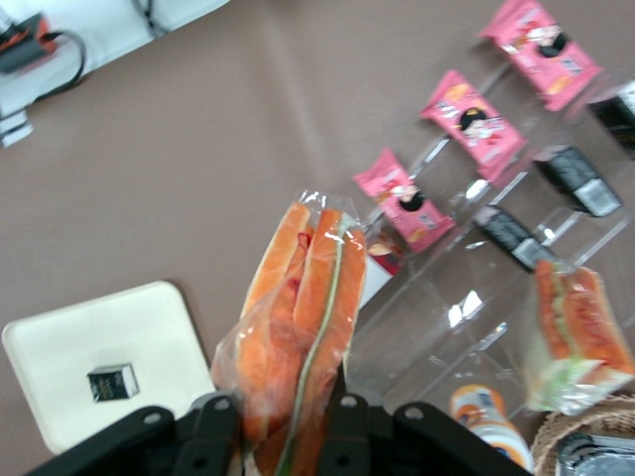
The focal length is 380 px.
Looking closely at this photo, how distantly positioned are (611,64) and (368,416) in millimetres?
531

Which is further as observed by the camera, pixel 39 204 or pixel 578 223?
pixel 39 204

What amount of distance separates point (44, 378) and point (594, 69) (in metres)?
0.956

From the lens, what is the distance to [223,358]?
0.128 m

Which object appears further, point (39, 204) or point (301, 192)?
point (39, 204)

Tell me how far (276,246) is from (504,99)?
432mm

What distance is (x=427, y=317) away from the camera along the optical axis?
53.5cm

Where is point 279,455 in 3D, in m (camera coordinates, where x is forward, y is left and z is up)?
(0.107, 0.012, -0.061)

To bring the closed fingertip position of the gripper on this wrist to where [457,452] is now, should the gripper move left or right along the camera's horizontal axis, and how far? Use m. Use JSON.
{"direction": "right", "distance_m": 0.041}

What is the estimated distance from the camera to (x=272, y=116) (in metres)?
0.530

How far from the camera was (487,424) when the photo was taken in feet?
1.054

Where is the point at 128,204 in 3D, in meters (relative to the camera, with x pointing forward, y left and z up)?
(0.600, 0.305, 0.053)

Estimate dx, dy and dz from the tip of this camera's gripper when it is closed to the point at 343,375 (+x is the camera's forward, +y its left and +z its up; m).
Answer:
(-0.027, -0.017, 0.007)

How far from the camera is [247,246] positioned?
0.572 metres

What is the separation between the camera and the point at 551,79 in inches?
15.70

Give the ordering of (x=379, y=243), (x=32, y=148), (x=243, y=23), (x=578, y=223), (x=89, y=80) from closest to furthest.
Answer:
(x=379, y=243), (x=578, y=223), (x=243, y=23), (x=89, y=80), (x=32, y=148)

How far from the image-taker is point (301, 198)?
21.22 inches

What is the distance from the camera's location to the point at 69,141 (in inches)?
23.69

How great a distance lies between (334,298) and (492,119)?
0.364 metres

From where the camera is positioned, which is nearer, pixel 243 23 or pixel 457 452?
pixel 457 452

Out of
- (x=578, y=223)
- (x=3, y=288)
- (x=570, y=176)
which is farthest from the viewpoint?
(x=3, y=288)

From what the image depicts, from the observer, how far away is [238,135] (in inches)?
21.45

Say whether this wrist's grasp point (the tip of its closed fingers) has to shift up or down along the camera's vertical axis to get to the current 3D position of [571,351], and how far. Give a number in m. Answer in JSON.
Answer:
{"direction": "down", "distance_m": 0.027}

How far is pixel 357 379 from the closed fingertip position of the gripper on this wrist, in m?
0.450

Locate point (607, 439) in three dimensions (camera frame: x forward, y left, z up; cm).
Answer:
(44.5, -33.6, -23.7)

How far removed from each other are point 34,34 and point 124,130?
7.33 inches

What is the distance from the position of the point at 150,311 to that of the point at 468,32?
0.614 metres
